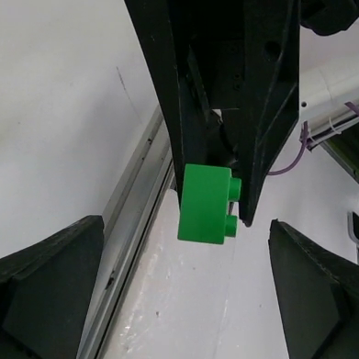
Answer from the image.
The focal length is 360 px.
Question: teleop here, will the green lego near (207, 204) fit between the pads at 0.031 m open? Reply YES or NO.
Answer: YES.

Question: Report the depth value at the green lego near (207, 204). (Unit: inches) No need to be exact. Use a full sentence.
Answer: Along the camera's viewing axis, the green lego near (207, 204) is 6 in out.

